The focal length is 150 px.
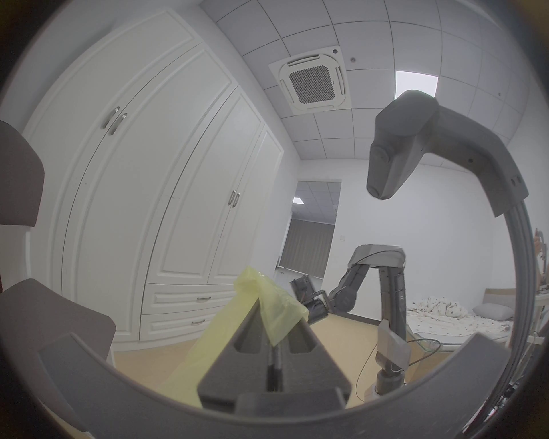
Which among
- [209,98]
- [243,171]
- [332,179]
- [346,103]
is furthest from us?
[332,179]

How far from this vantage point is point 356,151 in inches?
96.99

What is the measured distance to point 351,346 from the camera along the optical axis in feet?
3.600

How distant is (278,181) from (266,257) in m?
1.337

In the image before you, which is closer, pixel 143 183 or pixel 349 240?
pixel 143 183

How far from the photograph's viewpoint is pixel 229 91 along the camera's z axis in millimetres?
766

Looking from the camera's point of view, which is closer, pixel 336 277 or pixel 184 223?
pixel 184 223

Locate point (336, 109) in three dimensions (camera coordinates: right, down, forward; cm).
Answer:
(90.2, -161.0, 174.8)

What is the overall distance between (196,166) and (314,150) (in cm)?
272.1

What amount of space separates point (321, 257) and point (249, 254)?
20.196ft

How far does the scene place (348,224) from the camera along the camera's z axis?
7.973ft

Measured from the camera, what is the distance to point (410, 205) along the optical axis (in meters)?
1.990

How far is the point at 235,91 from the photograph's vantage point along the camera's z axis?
0.800m

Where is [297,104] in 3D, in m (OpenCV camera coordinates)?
(0.351, -1.736, 1.860)

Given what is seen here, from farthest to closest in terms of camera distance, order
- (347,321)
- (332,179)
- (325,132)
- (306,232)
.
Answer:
(306,232) → (332,179) → (325,132) → (347,321)

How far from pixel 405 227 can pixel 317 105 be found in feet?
7.798

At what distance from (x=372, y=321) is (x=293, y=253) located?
5482 millimetres

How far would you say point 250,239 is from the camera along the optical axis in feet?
3.999

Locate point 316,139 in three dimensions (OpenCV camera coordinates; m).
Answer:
(0.803, -1.516, 2.533)

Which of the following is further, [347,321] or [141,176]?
[347,321]

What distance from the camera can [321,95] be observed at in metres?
1.597

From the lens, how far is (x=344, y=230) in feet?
8.011

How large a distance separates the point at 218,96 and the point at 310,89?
1547 millimetres
